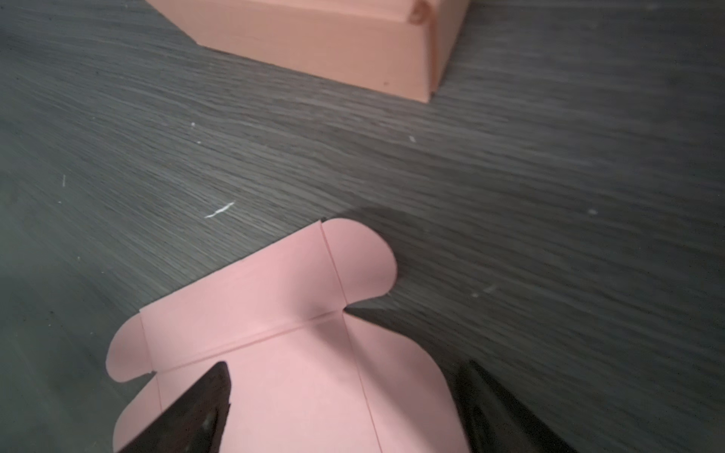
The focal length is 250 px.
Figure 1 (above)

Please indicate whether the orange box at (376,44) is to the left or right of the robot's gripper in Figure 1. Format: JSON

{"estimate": "right"}

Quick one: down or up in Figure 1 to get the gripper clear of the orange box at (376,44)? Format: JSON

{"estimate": "down"}

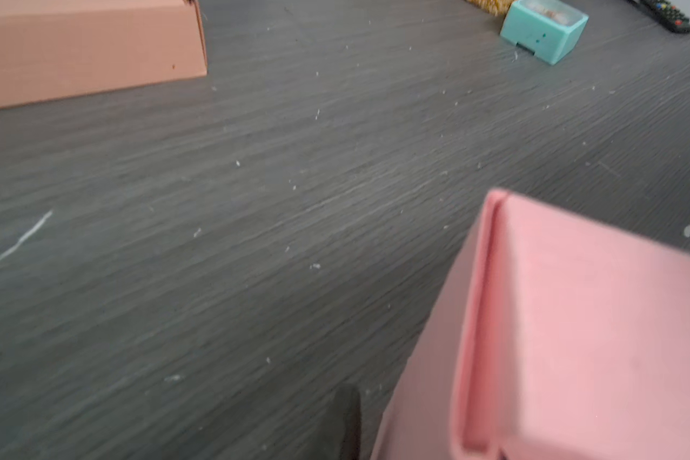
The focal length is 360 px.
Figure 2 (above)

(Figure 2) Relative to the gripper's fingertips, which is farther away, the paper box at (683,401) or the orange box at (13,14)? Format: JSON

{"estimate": "orange box"}

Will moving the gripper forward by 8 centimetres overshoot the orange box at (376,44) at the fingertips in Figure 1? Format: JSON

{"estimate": true}

